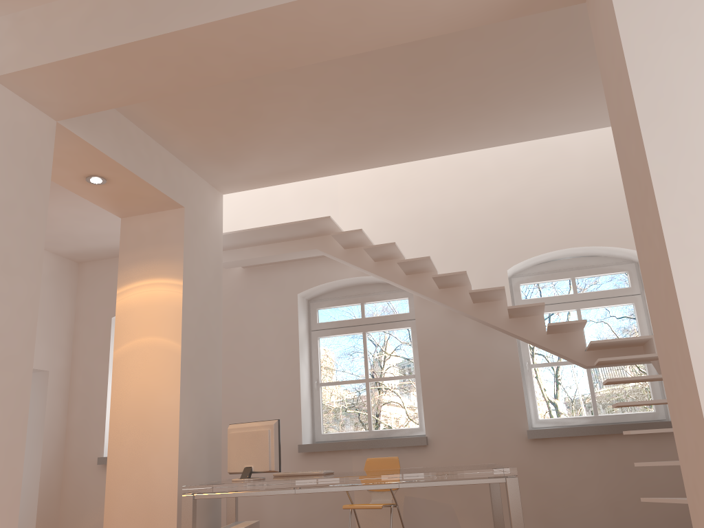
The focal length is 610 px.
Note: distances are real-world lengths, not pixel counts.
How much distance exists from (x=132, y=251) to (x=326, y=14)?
121 inches

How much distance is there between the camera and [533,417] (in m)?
6.13

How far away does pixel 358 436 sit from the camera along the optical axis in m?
6.56

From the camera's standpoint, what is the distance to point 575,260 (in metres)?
6.45

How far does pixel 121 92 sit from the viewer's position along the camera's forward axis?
3566 millimetres

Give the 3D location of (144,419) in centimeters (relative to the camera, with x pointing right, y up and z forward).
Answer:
(-163, -122, 480)

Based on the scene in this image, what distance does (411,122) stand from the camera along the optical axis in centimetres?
487

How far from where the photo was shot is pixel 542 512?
5.58m

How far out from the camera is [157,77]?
345 centimetres

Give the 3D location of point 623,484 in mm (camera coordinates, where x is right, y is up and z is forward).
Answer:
(2439, -1976, 5468)

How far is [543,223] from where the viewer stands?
20.6 feet

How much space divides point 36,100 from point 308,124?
195 centimetres

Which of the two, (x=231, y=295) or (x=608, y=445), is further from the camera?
(x=231, y=295)

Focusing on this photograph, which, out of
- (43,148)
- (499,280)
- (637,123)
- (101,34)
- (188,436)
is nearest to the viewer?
(637,123)

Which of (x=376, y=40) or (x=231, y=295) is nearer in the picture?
(x=376, y=40)

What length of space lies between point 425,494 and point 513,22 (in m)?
4.30

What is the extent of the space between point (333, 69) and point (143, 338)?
8.69 ft

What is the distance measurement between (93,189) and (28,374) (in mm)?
1899

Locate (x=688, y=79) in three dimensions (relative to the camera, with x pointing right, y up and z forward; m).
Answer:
(1.27, 0.70, 2.31)

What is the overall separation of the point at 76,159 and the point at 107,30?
1.38m

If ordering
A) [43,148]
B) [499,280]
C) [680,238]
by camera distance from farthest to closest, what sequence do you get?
1. [499,280]
2. [43,148]
3. [680,238]

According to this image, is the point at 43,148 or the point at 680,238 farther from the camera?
the point at 43,148

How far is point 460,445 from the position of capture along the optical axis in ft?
19.5
